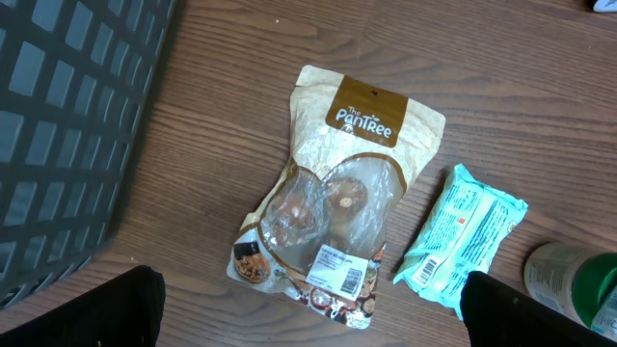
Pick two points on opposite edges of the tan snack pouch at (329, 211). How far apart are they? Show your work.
True size ~ 21.9 cm
Edge pixels: (295, 299), (378, 87)
Apparent size = sqrt((378 - 295)**2 + (299 - 87)**2) = 228 px
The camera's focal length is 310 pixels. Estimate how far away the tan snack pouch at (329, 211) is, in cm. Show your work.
Distance = focal length * true size / apparent size = 310 * 21.9 / 228 = 29.8 cm
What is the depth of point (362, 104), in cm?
29.9
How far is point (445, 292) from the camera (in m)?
0.291
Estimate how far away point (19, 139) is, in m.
0.160
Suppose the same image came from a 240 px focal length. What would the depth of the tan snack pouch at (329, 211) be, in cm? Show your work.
Distance = focal length * true size / apparent size = 240 * 21.9 / 228 = 23.1 cm
